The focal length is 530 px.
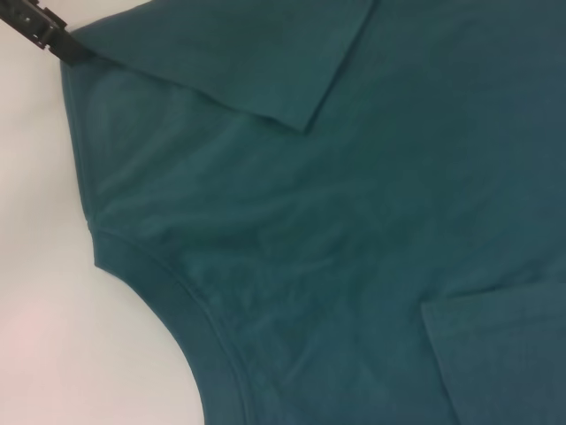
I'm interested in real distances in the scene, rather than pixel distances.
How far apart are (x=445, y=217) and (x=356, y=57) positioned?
14.3 cm

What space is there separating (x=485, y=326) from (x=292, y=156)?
0.526ft

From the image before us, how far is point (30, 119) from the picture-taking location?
40.2 centimetres

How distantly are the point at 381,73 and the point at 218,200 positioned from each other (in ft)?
0.498

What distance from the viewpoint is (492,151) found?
350mm

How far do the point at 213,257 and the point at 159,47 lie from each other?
0.619 ft

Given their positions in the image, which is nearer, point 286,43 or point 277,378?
point 277,378

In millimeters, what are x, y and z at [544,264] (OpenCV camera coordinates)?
(147, 29, 312)

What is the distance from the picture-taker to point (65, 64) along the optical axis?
1.377 feet

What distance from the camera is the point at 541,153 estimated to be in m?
0.346

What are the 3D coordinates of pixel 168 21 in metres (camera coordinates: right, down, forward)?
(-0.097, -0.155, 0.436)

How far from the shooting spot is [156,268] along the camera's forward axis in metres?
0.331

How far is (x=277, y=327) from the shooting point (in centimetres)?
31.1

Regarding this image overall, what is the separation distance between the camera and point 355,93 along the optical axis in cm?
38.3

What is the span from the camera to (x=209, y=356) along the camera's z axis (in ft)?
1.004

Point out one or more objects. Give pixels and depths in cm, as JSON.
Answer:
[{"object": "collar", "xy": [168, 283], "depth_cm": 32.6}]
